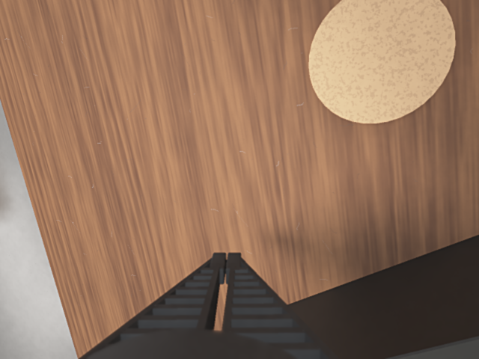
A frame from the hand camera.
[request] I need to know which of the spot at (69, 92) and the coaster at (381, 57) is closer to the gripper fingertips.
[reply] The coaster.
[request] Horizontal and vertical move so the jaws point at the spot at (330, 188) (inches)?
[reply] 3 inches to the right, 2 inches up.
[request] Under 3.4 inches from my fingertips to the spot at (409, 282)?
[reply] No.
[request] if the hand moves 0.9 inches straight ahead, does it still fall short of the spot at (330, 188)
[reply] Yes.
